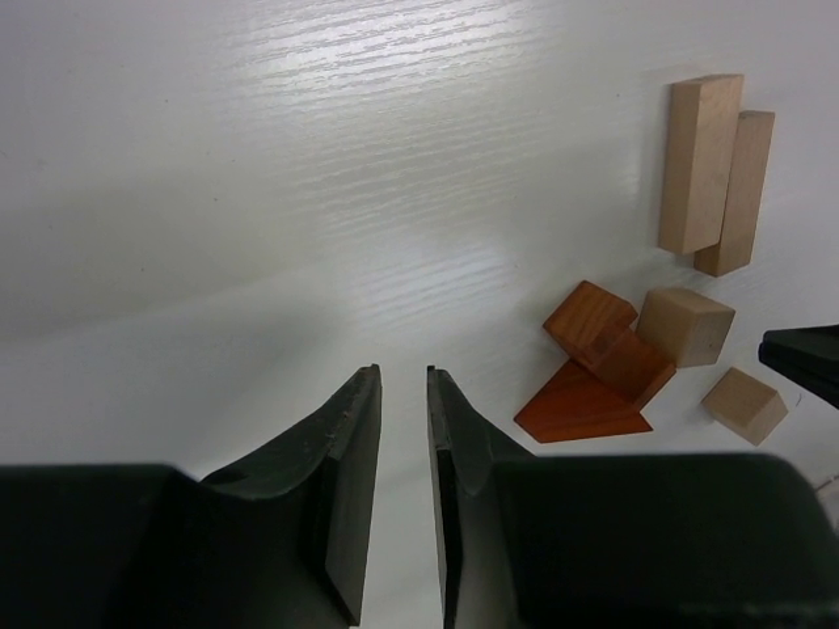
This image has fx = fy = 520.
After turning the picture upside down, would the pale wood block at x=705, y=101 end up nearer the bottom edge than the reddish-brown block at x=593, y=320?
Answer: yes
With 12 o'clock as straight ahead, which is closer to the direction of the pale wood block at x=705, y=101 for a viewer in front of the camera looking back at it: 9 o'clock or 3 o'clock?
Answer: 9 o'clock
